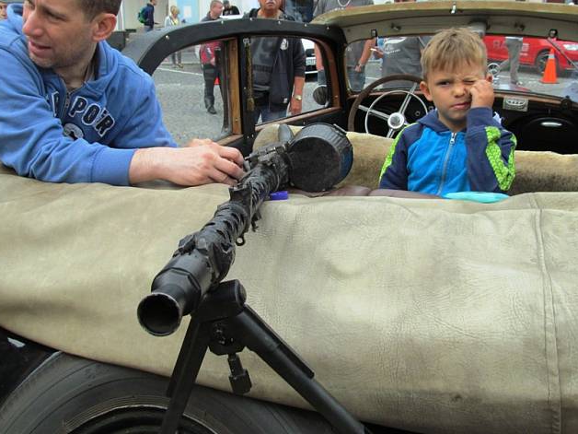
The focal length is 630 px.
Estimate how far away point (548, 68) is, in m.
4.121
